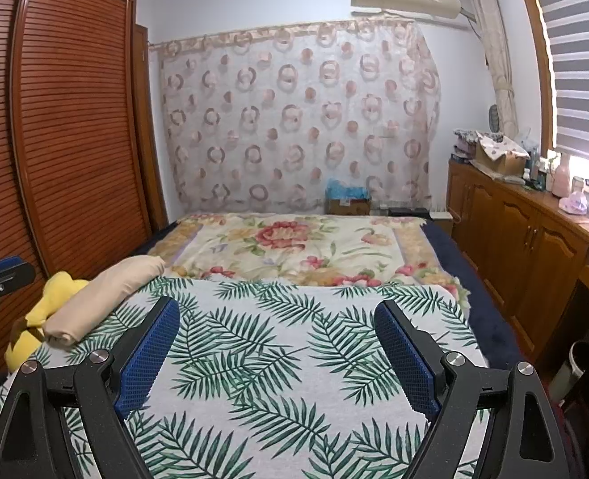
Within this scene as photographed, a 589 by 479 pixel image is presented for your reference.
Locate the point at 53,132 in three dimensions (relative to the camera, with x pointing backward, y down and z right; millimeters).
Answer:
(-660, -382, -874)

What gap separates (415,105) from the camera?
1770 mm

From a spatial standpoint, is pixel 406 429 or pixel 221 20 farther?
pixel 221 20

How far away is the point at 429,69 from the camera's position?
1635mm

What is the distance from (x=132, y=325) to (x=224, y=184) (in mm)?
1938

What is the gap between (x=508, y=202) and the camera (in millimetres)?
1187

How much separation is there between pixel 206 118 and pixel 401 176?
161.7 centimetres

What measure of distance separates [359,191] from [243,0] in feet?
5.982

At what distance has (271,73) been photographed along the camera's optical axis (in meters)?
1.803

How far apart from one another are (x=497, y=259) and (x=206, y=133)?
2.272 meters

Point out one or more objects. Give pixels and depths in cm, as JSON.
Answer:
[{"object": "sheet", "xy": [284, 353], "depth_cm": 34.1}]

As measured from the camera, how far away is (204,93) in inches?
74.49

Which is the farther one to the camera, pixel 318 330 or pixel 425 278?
pixel 425 278

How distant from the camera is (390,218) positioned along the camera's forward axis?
1.483 metres

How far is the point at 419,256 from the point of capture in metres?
1.076

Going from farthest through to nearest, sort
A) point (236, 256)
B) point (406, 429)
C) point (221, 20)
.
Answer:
point (221, 20)
point (236, 256)
point (406, 429)

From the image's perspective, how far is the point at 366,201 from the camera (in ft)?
6.280

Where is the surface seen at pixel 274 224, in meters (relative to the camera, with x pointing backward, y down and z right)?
(-1.451, -0.077, -0.104)
